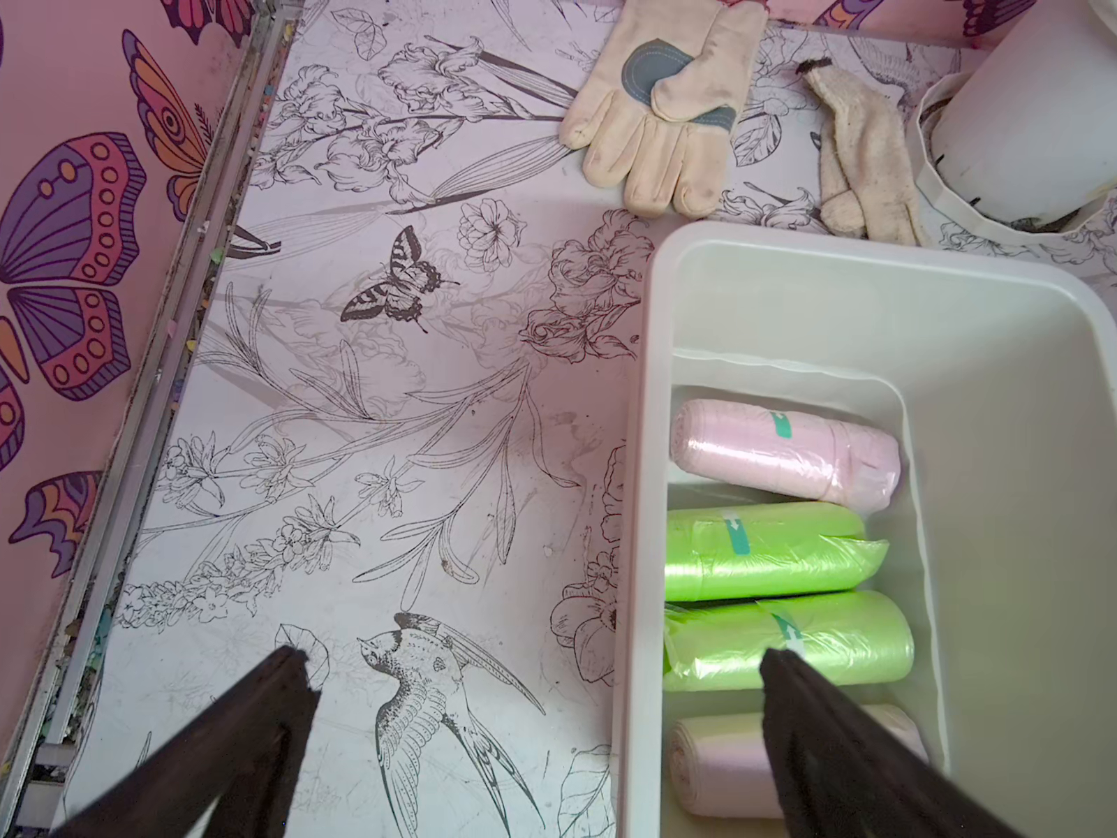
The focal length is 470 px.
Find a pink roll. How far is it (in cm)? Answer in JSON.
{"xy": [785, 452], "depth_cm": 29.1}
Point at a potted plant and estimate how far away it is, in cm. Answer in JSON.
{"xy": [1041, 158], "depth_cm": 32.9}
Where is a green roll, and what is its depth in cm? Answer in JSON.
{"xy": [771, 548], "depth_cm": 27.6}
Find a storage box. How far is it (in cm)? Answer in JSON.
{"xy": [1055, 693], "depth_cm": 20.8}
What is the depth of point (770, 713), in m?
0.098
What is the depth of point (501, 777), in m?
0.279
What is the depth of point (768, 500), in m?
0.321
